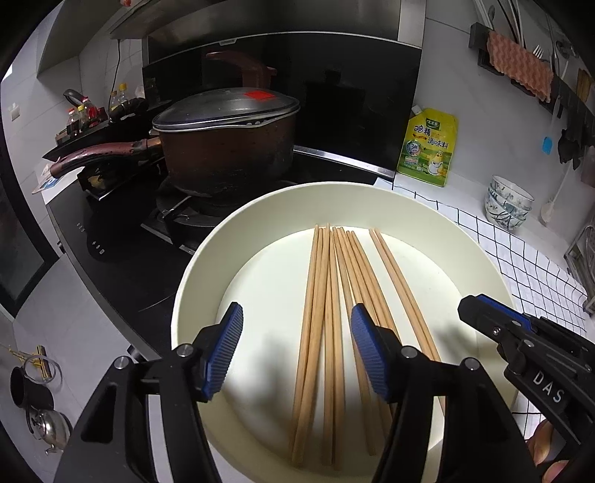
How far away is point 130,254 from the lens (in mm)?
259

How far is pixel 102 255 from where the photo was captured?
0.26 m

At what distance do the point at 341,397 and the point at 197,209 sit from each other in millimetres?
255

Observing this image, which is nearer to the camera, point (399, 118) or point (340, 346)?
point (340, 346)

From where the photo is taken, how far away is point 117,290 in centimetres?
21.7

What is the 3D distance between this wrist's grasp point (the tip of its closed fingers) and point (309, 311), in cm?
6.3

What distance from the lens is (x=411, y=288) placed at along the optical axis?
21.8 centimetres

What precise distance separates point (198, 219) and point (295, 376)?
7.91 inches

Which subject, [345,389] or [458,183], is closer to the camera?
[345,389]

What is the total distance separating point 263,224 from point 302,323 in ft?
0.34

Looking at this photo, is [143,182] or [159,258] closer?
[159,258]

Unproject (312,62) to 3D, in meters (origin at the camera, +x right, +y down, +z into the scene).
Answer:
(0.032, -0.388, 0.356)

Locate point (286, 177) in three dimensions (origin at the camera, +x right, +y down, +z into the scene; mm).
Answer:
(-15, -97, 296)

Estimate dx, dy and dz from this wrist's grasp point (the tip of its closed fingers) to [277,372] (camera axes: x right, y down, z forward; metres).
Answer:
(-0.015, 0.060, 0.026)

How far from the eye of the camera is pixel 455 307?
0.20 meters

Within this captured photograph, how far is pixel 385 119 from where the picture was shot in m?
0.38

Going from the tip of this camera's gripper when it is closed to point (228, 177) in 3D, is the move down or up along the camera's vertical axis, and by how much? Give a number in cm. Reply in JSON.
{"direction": "up", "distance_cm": 11.3}

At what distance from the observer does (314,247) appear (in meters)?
0.24

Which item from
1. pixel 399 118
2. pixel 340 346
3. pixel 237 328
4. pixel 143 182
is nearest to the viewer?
pixel 237 328

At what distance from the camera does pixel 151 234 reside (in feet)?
0.94

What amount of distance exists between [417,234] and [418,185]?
0.839ft

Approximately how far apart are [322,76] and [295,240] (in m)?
0.37

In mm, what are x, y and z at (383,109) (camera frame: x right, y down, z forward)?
(171, -279, 369)

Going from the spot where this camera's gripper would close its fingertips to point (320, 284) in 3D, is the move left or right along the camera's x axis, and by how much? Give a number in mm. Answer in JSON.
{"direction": "right", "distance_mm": 21}

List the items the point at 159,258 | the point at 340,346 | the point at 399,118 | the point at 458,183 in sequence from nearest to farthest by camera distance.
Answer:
1. the point at 340,346
2. the point at 159,258
3. the point at 399,118
4. the point at 458,183

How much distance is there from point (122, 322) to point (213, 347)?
7.94 inches

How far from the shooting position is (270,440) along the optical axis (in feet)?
0.38
